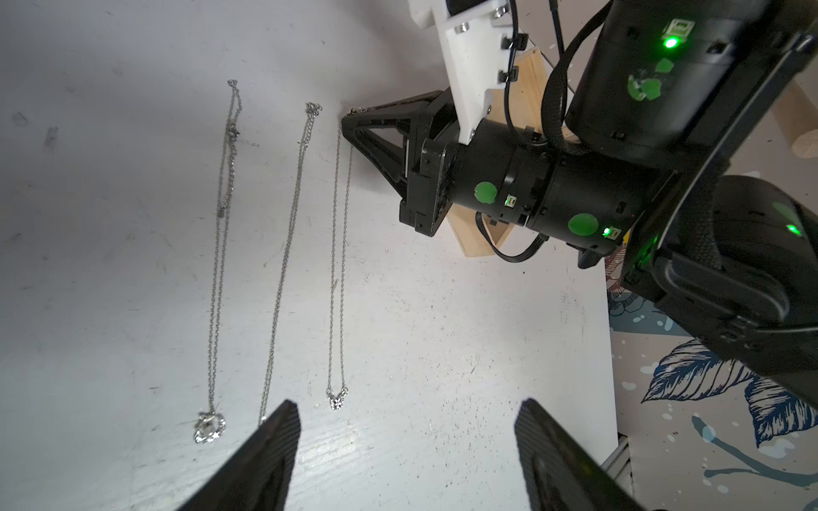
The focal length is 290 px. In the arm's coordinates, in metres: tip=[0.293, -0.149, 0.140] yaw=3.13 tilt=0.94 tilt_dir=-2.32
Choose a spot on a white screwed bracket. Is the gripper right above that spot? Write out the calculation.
White screwed bracket: at (468, 67)
Where the gripper would land: (275, 359)
Error right in the picture ≈ 0.047 m
Error up in the picture ≈ 0.152 m
Picture right, in the arm's axes = (cos(yaw), sin(yaw)) = (cos(3.13), sin(3.13)) = (-1.000, 0.012)
Picture up, in the arm's axes = (-sin(yaw), cos(yaw)) = (-0.012, -1.000)
Move = error right * picture right + error up * picture up = 0.047 * (-1.000, 0.012) + 0.152 * (-0.012, -1.000) = (-0.049, -0.151) m
Goal = tip + move = (0.293, -0.149) + (-0.049, -0.151) = (0.244, -0.300) m
Length of the move = sqrt((-0.049)^2 + (-0.151)^2) = 0.159 m
Lined up (within 0.02 m)? 0.159 >= 0.02, so no
